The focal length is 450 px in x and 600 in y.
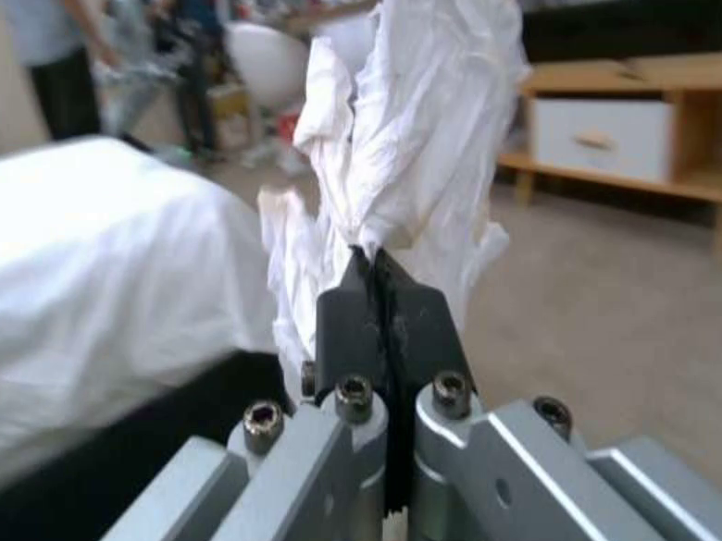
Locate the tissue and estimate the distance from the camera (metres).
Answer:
[416,112], 0.148 metres

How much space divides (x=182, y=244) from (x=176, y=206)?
0.05 metres

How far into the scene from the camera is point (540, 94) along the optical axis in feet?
5.58

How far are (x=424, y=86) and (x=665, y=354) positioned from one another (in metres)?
1.16

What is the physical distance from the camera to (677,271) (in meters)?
1.33

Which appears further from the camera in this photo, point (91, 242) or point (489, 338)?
point (489, 338)

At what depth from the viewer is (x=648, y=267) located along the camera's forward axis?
4.480ft

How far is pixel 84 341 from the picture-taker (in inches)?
24.64

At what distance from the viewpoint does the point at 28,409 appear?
0.59 m

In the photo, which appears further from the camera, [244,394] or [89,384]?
[244,394]

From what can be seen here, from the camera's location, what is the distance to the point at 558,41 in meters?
1.86

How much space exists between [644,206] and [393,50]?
71.53 inches

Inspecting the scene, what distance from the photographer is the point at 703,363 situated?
1041 mm

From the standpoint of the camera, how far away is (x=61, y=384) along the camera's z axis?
60.8cm

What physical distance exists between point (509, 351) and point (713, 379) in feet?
1.34

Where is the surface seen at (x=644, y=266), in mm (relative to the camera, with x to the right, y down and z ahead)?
(824, -8, 1368)

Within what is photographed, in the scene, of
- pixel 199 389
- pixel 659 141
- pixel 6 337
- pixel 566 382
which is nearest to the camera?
pixel 6 337

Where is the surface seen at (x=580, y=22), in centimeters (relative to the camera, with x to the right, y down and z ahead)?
(82.9, -70.5, 177.2)
